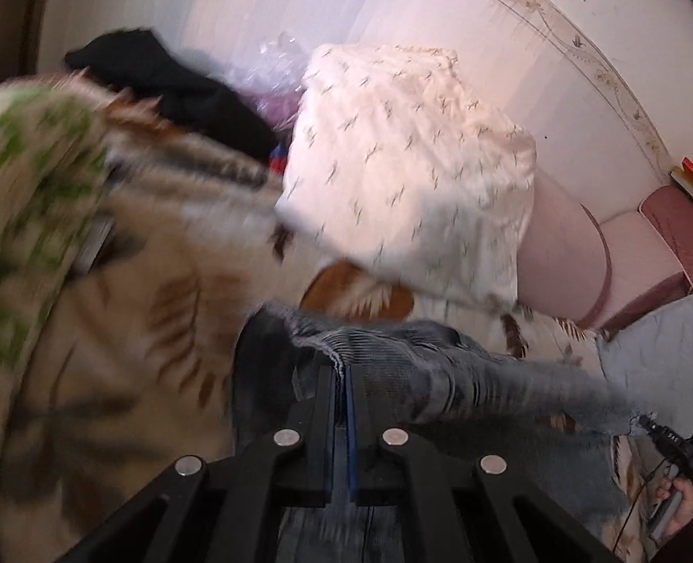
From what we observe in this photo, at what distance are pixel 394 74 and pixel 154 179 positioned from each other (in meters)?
0.33

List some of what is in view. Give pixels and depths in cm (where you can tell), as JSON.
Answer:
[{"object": "white patterned pillow", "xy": [411, 164], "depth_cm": 35.1}, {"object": "blue ribbed pants", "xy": [426, 355]}]

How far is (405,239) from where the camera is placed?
369 mm

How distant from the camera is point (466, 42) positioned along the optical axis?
49.6 centimetres

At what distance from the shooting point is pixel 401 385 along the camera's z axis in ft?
0.40

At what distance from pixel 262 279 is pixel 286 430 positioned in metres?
0.26

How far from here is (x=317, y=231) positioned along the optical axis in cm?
36.6

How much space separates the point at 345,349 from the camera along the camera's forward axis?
12.7 centimetres

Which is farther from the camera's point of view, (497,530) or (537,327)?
(537,327)

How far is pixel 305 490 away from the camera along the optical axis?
0.06 metres

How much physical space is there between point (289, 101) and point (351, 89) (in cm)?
11.6

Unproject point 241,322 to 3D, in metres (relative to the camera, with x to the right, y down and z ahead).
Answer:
(-0.094, 0.036, 0.272)

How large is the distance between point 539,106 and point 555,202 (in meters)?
0.26

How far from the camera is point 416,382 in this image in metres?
0.12

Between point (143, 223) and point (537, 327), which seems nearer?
point (143, 223)

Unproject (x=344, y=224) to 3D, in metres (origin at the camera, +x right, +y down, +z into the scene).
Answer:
(-0.002, -0.066, 0.360)

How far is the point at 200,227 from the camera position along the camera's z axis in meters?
0.32

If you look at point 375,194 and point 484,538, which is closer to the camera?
point 484,538
